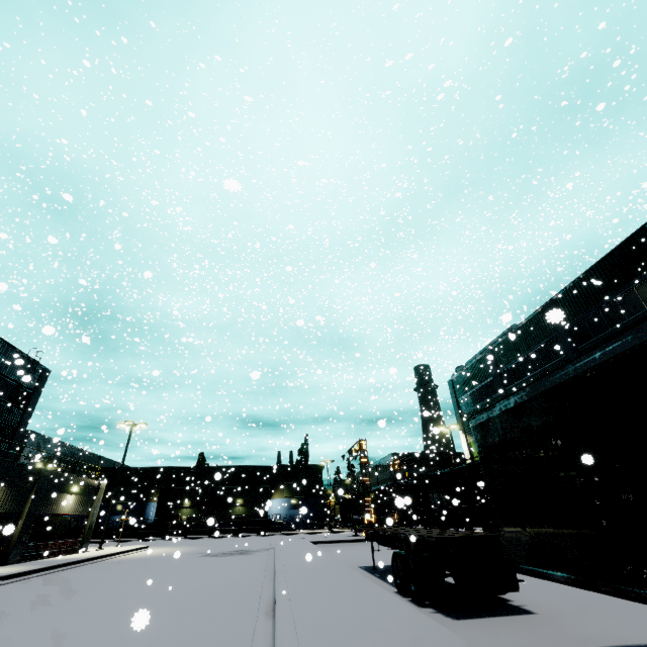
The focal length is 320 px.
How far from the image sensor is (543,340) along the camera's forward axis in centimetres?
2459

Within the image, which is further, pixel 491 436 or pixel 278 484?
pixel 278 484

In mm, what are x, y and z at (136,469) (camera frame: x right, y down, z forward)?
(-33711, 26402, 58469)

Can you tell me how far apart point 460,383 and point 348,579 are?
29.4 meters

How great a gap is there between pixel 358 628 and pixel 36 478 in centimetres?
2352

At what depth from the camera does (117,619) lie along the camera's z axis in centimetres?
779

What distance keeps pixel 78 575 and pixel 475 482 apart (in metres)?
24.2

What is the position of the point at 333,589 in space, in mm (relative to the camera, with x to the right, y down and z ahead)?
(258, 7166, 8703)

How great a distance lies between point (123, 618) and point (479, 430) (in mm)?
9602

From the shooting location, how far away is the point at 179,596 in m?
9.91

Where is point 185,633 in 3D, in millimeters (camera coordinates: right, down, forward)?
(-2826, 6346, 6625)

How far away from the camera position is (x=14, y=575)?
14219 mm

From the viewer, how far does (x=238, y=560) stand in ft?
60.6

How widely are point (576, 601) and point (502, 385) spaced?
2196cm

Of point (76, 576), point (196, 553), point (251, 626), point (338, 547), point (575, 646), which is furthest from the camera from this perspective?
point (338, 547)

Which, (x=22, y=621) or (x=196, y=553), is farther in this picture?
(x=196, y=553)

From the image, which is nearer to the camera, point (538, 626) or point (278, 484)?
point (538, 626)

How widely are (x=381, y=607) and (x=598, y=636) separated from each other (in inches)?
164

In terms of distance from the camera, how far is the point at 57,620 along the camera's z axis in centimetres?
790

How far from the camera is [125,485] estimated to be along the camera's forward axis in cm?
5788

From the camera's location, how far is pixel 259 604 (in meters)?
8.43

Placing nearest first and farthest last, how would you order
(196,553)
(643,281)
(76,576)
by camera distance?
1. (76,576)
2. (643,281)
3. (196,553)

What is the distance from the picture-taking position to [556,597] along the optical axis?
30.0ft
